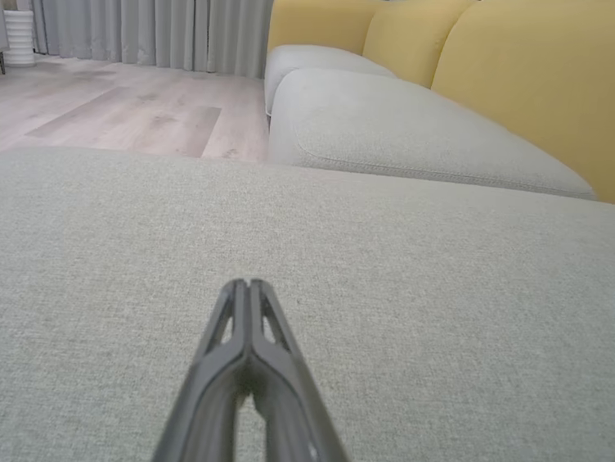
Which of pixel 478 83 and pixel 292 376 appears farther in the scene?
pixel 478 83

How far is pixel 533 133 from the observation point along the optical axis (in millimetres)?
1046

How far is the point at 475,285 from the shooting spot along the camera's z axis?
0.938 feet

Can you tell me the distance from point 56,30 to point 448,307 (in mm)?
4163

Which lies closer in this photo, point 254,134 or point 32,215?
point 32,215

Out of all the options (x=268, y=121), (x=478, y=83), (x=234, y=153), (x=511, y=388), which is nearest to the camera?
(x=511, y=388)

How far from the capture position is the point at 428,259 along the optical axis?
0.999 feet

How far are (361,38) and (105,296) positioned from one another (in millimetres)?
2851

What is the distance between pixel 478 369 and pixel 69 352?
0.695ft

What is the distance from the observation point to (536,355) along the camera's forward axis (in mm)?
238

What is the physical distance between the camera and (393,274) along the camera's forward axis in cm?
28.1

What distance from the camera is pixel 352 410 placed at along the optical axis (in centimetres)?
18.5

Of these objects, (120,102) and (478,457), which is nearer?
(478,457)

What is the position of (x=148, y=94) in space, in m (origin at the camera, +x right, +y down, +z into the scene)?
(-0.992, -0.858, 2.433)

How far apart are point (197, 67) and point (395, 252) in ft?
12.159

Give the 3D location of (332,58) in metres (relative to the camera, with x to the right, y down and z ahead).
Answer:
(0.111, -0.823, 2.005)

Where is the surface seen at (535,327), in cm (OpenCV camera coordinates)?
(13.7, 5.9, 25.9)

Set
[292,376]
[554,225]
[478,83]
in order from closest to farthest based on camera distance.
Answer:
1. [292,376]
2. [554,225]
3. [478,83]

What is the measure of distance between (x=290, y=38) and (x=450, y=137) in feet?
7.521

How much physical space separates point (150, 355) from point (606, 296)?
307mm

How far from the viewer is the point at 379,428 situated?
0.594ft

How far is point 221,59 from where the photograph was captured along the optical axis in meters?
3.537

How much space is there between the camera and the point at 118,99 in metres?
2.213
